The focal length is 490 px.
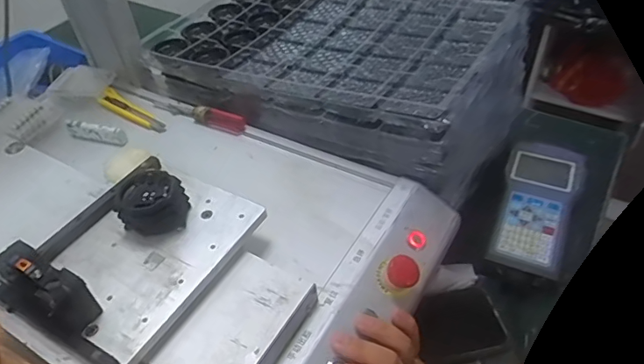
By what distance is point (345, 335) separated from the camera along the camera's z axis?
396mm

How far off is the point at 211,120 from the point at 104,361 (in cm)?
32.9

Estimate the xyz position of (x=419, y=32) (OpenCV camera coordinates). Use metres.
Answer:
(0.119, -0.184, 0.603)

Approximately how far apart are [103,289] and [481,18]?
0.517 meters

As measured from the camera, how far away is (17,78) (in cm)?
87.1

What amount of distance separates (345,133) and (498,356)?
286 millimetres

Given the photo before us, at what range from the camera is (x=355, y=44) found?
60.8 centimetres

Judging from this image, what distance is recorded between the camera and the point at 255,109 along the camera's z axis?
0.590 meters

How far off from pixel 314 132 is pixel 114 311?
282 millimetres

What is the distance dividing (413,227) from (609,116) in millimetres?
1079

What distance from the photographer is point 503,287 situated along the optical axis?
1.862 ft

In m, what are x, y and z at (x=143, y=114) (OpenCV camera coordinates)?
(-0.226, -0.085, 0.623)

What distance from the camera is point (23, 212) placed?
492 millimetres

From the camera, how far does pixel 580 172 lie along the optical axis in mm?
661

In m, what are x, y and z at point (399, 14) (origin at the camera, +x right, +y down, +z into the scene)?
(0.101, -0.217, 0.639)

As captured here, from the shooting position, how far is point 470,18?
0.611 m

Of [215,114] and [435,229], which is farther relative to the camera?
[215,114]

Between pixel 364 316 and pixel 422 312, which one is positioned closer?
pixel 364 316

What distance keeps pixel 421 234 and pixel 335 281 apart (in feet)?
0.331

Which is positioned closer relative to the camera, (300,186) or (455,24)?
(300,186)

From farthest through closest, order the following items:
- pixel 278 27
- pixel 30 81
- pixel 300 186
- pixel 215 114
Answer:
pixel 30 81 → pixel 278 27 → pixel 215 114 → pixel 300 186

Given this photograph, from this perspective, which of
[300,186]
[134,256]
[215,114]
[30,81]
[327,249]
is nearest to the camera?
[134,256]

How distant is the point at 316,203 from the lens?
19.86 inches
